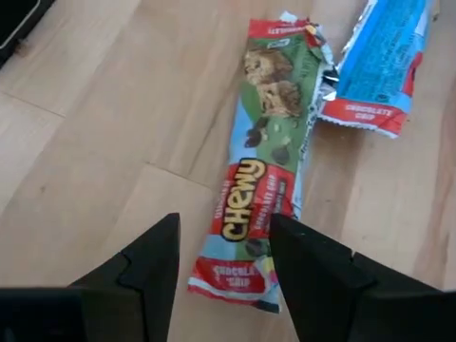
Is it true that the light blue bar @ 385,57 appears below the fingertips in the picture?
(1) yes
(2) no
(2) no

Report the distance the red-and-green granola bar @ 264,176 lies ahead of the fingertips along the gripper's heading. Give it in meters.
0.013 m

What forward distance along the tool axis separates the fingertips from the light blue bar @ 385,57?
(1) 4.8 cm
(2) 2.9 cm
(1) 4.8 cm

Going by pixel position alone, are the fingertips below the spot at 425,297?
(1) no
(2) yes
(1) no

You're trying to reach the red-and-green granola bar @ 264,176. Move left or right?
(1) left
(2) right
(2) right

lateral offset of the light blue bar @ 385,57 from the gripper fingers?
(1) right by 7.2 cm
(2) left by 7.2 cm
(1) right by 7.2 cm

